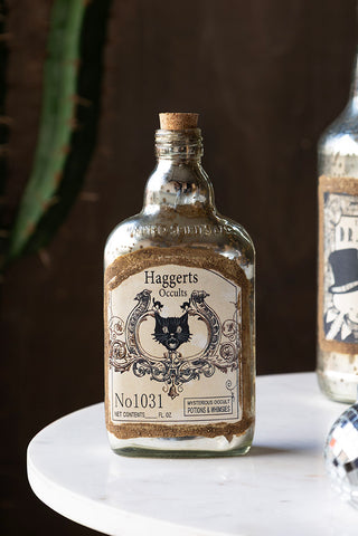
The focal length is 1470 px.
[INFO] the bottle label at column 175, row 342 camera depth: 875mm
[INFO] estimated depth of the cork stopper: 875mm
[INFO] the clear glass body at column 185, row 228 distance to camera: 879mm
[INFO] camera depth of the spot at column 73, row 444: 925mm
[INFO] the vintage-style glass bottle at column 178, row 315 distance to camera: 872mm
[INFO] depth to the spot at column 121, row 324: 879mm
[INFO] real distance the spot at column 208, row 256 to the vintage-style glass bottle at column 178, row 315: 40mm
